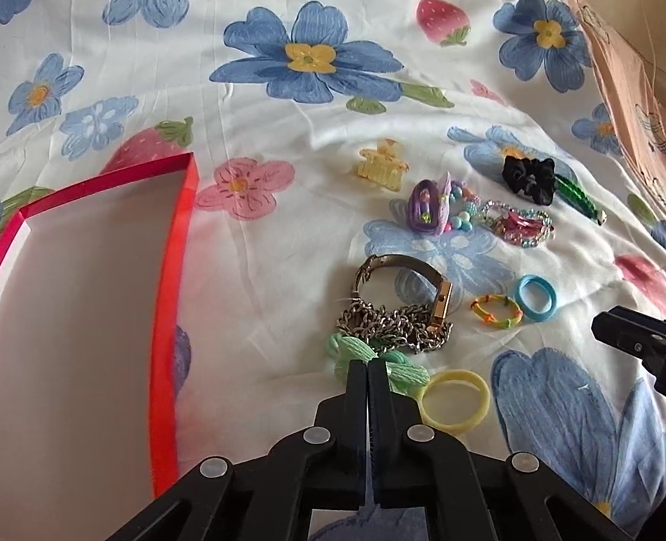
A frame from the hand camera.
### What distance is point (508, 265) from the camera at?
(1) 36.8 cm (2) 60.7 cm (3) 22.3 cm
(3) 22.3 cm

### What distance is point (358, 467) from the camera at?
(1) 1.5 cm (2) 6.7 cm (3) 0.7 cm (4) 3.2 cm
(2) 6.7 cm

### What distance is point (316, 309) from the camera at?
(1) 2.6 cm (2) 9.7 cm (3) 18.8 cm (4) 5.0 cm
(3) 18.8 cm

### What distance is point (388, 449) from the camera at?
(1) 3.4 cm (2) 29.9 cm (3) 14.5 cm (4) 7.0 cm
(4) 7.0 cm

### What distance is point (158, 91) from the camera at?
(1) 8.6 cm (2) 13.7 cm (3) 21.6 cm (4) 34.2 cm
(4) 34.2 cm

### What distance is point (441, 257) from the camera at?
(1) 6.0 cm (2) 11.6 cm (3) 43.5 cm (4) 22.5 cm
(4) 22.5 cm

### Is point (151, 289) at less than 9 cm from the camera?
(1) No (2) Yes
(1) No

### Quick check: how far is point (158, 91) from point (151, 289)?
(1) 8.6 cm (2) 30.8 cm (3) 16.3 cm
(2) 30.8 cm

